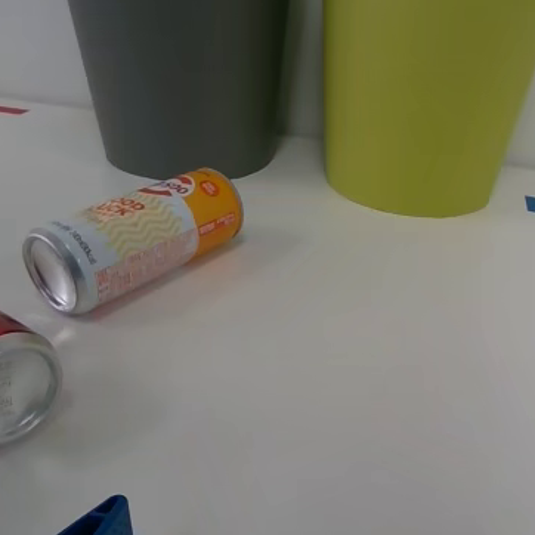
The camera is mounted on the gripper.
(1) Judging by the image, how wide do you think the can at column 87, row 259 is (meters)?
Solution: 0.051 meters
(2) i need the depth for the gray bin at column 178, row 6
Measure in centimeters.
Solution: 42.2 centimeters
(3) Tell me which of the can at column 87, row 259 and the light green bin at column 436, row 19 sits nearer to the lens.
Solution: the can
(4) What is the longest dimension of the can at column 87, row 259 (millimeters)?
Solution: 138 millimeters
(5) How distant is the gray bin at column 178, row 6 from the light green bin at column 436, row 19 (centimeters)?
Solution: 18.9 centimeters
